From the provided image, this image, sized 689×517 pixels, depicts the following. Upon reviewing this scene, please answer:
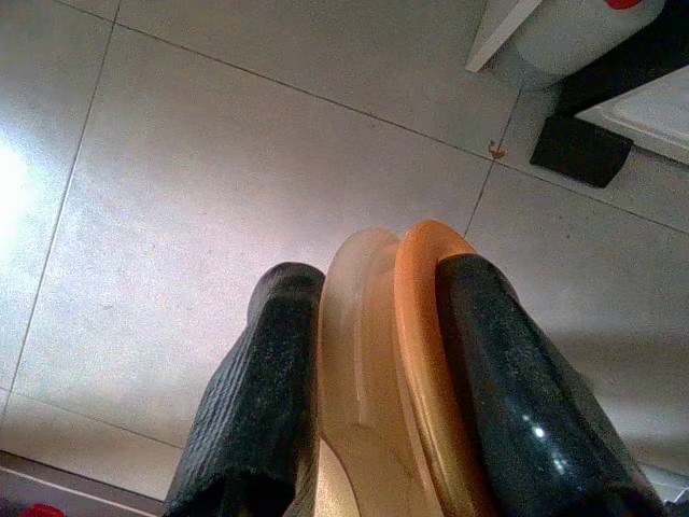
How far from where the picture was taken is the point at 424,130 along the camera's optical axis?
631 millimetres

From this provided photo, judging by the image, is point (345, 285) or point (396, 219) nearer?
point (345, 285)

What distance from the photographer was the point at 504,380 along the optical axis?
6.0 cm

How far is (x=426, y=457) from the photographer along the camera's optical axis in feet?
0.207

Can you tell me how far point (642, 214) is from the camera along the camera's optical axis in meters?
0.640

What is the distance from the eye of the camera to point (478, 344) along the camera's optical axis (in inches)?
2.62

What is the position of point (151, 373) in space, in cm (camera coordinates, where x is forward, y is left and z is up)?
(67.7, 30.1, -18.4)

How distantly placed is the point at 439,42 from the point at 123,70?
455mm

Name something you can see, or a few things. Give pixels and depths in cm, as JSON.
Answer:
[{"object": "orange container", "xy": [419, 357], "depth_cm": 7.0}]

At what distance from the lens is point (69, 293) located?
0.666 m

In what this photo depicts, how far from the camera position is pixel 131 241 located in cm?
65.4

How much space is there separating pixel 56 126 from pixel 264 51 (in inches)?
12.73

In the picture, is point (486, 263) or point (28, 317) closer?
point (486, 263)

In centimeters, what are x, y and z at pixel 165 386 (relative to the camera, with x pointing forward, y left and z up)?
(67.9, 28.0, -20.4)

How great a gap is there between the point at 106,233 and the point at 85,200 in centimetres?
5.6

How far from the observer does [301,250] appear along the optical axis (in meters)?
0.649

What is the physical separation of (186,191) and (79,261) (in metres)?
0.199
